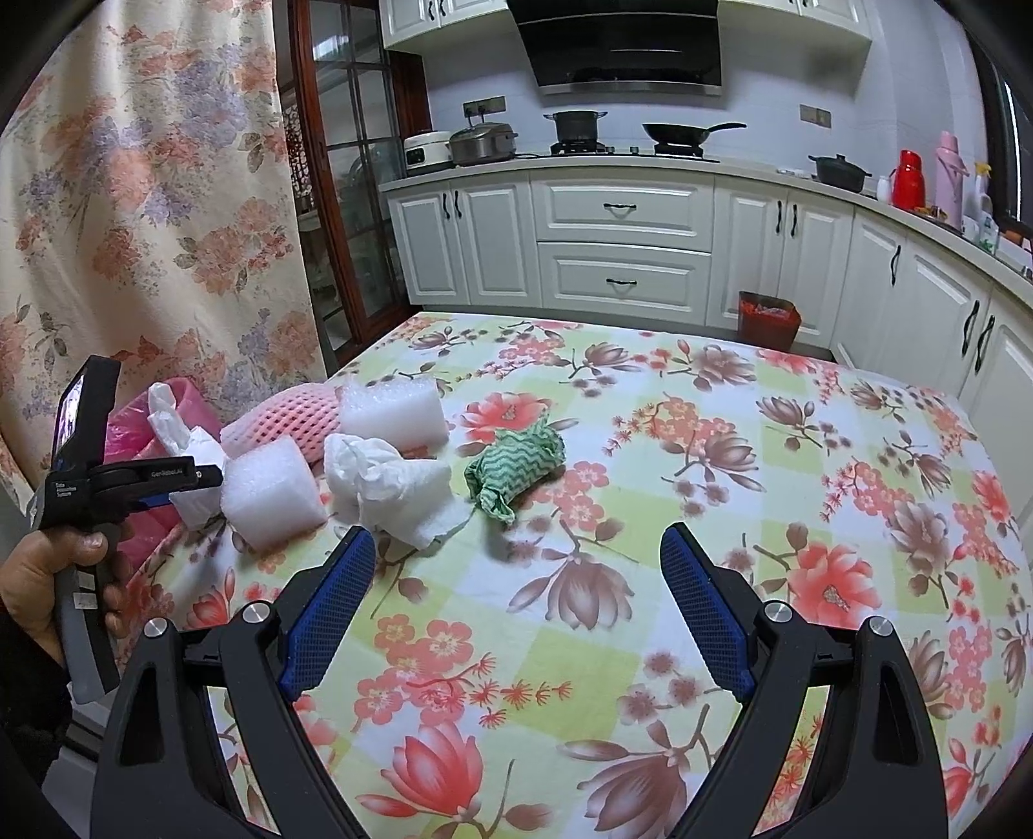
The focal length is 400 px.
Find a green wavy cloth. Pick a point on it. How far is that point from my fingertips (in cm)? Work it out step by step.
Where the fingertips would meet: at (522, 536), depth ~ 12.9 cm
Green wavy cloth: at (516, 463), depth ~ 25.8 cm
Ahead = object depth - fingertip depth = 25.8 - 12.9 = 12.9 cm
Right of the fingertips ~ -0.2 cm
Down from the fingertips ~ -1.3 cm
Total distance = sqrt(ahead**2 + right**2 + down**2) = sqrt(12.9**2 + (-0.2)**2 + (-1.3)**2) = 13.0 cm
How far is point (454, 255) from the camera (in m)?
1.784
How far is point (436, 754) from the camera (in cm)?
14.5
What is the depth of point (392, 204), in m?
1.700
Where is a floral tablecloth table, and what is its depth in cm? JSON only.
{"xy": [711, 515], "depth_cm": 24.0}
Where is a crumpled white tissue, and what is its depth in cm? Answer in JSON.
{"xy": [386, 481], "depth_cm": 22.4}
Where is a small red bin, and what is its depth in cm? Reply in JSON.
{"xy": [769, 316], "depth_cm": 118.7}
